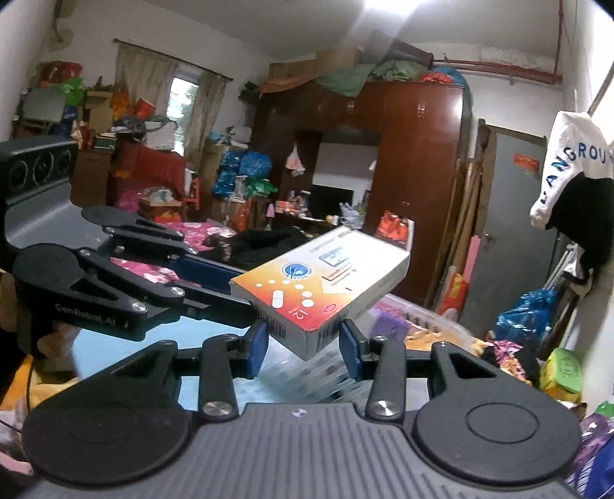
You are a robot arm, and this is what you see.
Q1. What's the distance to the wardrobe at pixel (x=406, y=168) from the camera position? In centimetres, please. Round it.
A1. Its depth is about 237 centimetres.

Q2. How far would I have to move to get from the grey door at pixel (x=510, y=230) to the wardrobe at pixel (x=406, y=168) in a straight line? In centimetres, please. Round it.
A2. About 111 centimetres apart.

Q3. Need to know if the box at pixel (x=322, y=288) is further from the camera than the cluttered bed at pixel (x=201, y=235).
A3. no

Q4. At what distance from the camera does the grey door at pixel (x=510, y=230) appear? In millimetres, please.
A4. 2067 millimetres from the camera.

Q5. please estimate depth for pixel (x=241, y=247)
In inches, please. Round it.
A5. 63 inches, roughly.

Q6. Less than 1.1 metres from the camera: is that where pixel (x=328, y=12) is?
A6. no

